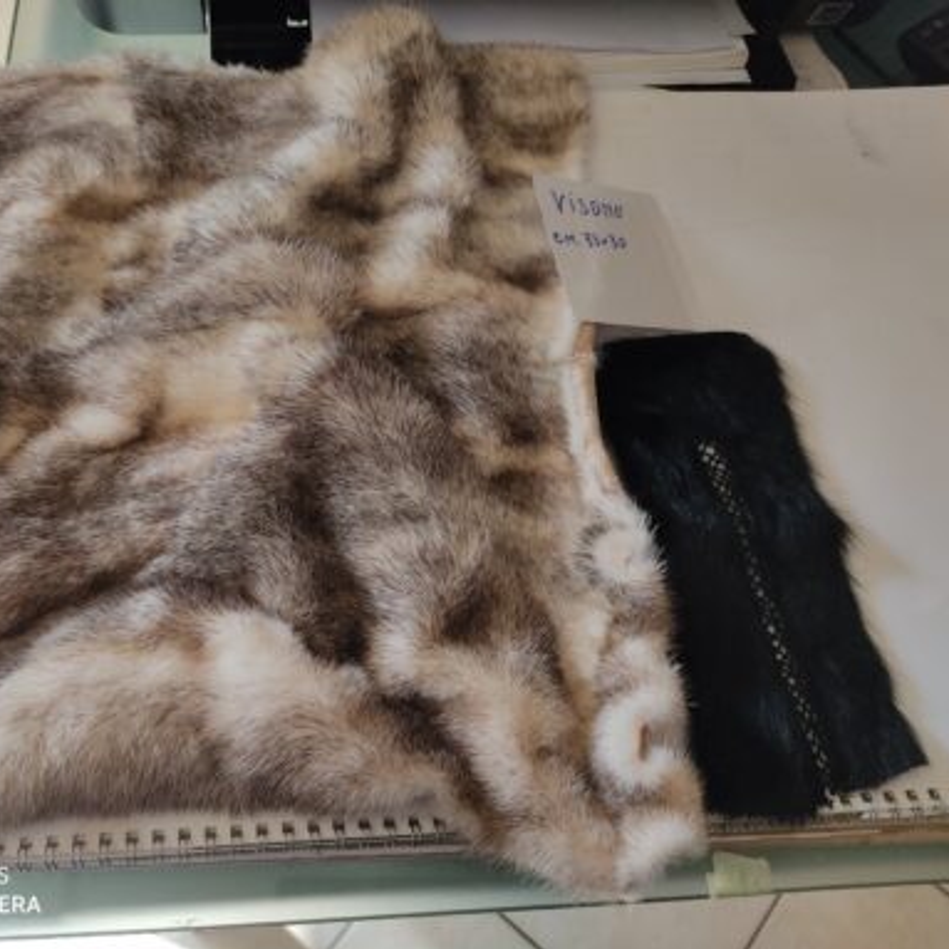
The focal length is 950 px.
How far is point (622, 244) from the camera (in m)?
0.401
